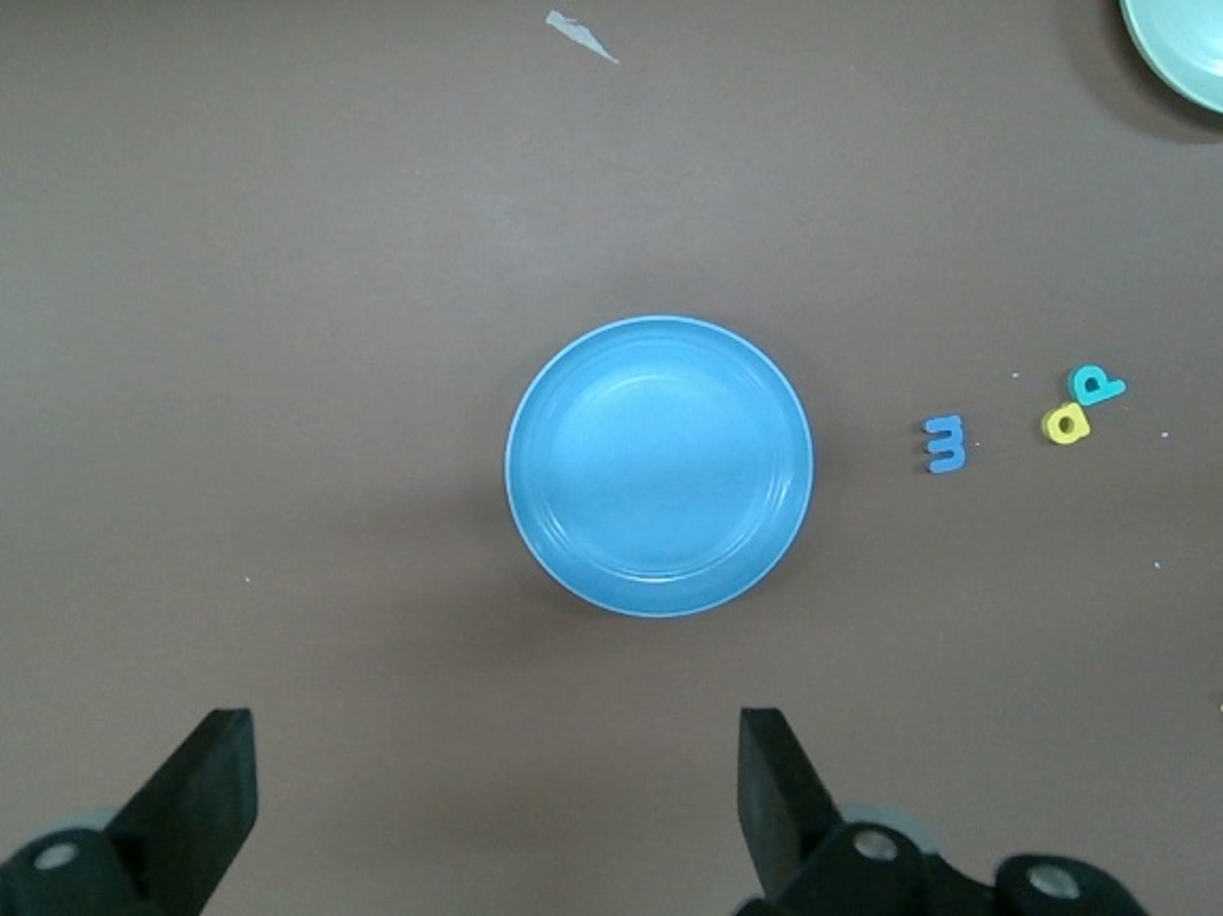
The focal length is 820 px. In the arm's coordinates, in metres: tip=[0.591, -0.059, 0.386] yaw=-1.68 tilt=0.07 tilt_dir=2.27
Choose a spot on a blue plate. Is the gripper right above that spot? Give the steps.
Blue plate: pixel (660, 444)
Spot straight below the gripper: (564, 429)
Error right in the picture ≈ 0.063 m
Error up in the picture ≈ -0.011 m
Picture right, in the arm's axes = (cos(yaw), sin(yaw)) = (cos(-1.68), sin(-1.68)) = (-0.109, -0.994)
Picture up, in the arm's axes = (-sin(yaw), cos(yaw)) = (0.994, -0.109)
Move = error right × picture right + error up × picture up = 0.063 × (-0.109, -0.994) + (-0.011) × (0.994, -0.109) = (-0.018, -0.061) m
Goal = tip + move = (0.591, -0.059) + (-0.018, -0.061) = (0.573, -0.120) m
Distance to move = √((-0.018)² + (-0.061)²) = 0.064 m
Lined up (within 0.02 m)? 0.064 ≥ 0.02, so no
